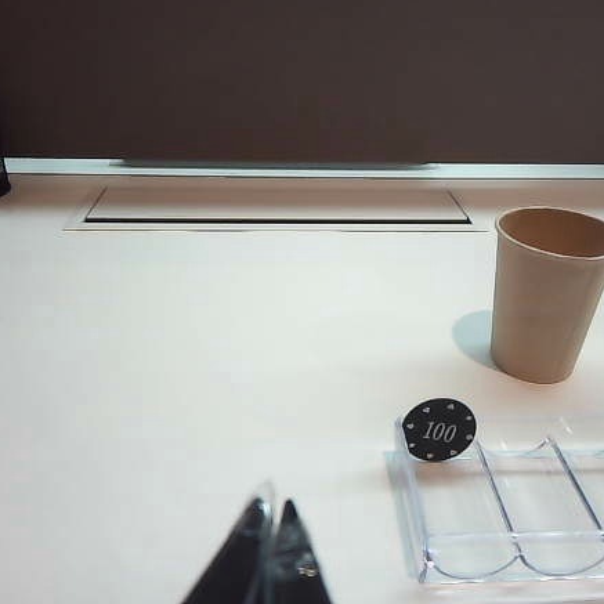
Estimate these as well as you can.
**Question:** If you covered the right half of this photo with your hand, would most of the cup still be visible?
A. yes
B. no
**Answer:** B

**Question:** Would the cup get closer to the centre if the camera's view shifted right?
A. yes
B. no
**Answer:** A

